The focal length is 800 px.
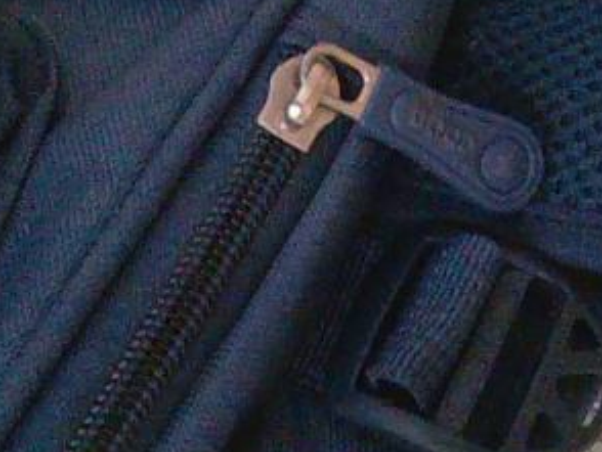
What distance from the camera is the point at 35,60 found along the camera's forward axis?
0.118 metres

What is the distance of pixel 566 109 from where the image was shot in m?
0.120

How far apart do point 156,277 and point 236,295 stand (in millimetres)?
11

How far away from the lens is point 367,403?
0.115m

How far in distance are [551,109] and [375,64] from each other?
2.9 centimetres

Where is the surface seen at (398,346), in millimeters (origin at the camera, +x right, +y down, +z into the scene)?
(14, 17, 114)

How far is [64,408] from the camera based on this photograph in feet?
0.327

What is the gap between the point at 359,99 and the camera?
11.1 centimetres

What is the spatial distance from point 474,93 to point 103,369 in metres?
0.070

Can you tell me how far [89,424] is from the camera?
99 millimetres

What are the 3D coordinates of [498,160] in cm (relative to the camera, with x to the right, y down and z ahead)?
(2.8, -0.9, 11.5)

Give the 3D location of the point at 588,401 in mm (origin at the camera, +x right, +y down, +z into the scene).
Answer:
(44, 27, 120)

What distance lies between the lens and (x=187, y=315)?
0.345ft

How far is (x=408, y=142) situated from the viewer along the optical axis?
0.111m

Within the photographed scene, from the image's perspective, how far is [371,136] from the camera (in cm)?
11.2

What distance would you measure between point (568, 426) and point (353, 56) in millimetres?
63
